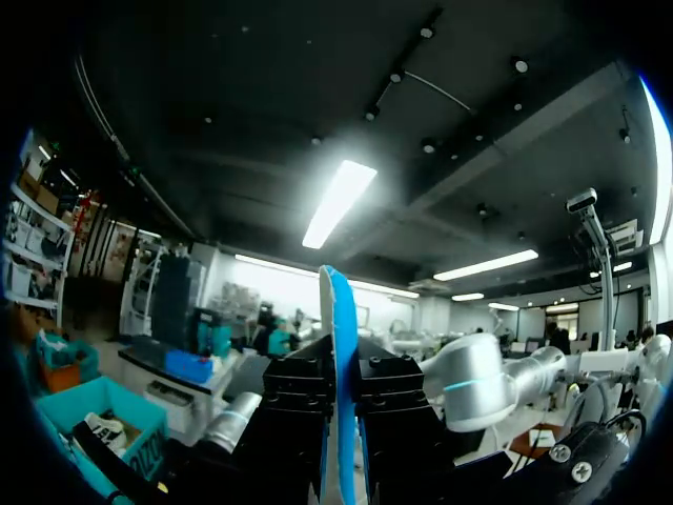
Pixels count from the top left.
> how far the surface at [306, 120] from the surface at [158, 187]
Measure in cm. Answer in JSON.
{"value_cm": 340}
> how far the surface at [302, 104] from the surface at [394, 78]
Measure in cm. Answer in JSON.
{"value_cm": 88}
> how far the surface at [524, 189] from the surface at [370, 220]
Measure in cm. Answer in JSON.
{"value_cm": 230}
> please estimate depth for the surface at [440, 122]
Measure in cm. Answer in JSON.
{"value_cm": 159}
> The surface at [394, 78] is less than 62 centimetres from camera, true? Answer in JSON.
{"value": false}
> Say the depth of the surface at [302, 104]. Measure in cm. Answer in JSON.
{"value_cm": 168}
